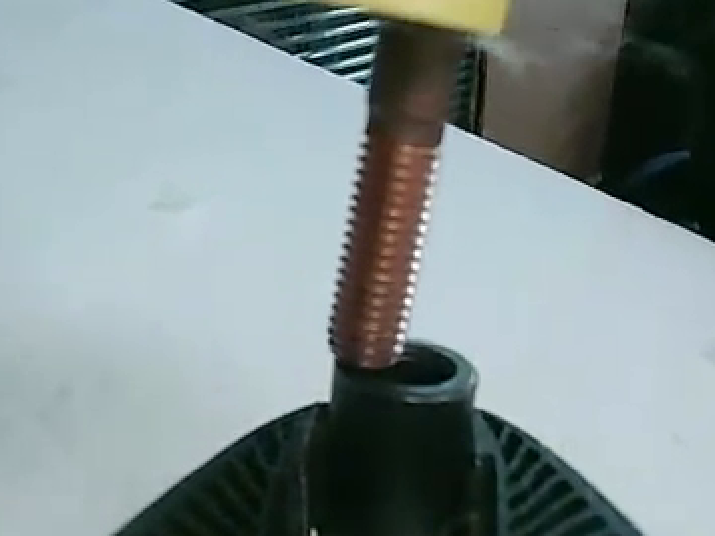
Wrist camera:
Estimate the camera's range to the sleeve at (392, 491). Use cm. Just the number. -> 11.9
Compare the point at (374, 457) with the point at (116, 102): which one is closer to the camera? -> point at (374, 457)
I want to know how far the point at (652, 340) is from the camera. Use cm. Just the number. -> 37.7
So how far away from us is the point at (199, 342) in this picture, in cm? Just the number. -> 34.7
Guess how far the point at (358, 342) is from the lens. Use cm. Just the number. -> 11.6
